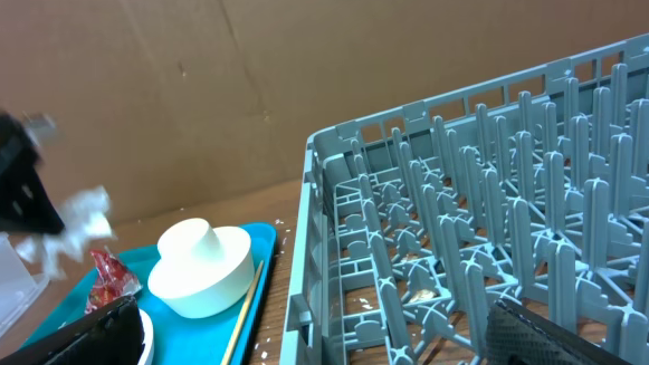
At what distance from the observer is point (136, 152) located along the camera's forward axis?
0.641 metres

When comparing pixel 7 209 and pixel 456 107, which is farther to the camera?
pixel 456 107

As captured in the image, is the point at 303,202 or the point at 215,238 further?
the point at 215,238

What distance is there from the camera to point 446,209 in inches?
15.56

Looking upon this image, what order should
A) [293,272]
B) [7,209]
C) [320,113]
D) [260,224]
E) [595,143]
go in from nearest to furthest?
[293,272] < [7,209] < [595,143] < [260,224] < [320,113]

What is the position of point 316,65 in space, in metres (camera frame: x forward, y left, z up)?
(0.563, 0.012, 0.182)

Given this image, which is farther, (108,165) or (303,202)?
(108,165)

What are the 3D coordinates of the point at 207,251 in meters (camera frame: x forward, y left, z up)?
(0.372, 0.122, -0.072)

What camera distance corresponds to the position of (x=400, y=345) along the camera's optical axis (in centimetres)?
23.5

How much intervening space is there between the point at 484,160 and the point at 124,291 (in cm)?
49.5

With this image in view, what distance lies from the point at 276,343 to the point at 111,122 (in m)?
0.505

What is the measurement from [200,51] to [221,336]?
1.383 feet

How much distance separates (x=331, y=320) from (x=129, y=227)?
565 mm

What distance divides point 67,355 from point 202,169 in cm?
61.3

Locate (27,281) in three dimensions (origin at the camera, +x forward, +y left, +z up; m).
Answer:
(0.545, 0.464, -0.155)

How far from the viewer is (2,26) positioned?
55.1cm

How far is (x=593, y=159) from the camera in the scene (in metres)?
0.348

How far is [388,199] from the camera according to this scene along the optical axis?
461 millimetres

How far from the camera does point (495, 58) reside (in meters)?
0.550

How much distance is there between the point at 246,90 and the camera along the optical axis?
58.5 centimetres

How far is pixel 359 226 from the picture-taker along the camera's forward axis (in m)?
0.431

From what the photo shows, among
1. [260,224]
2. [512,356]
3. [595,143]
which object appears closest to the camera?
[512,356]

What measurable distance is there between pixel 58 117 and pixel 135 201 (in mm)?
195
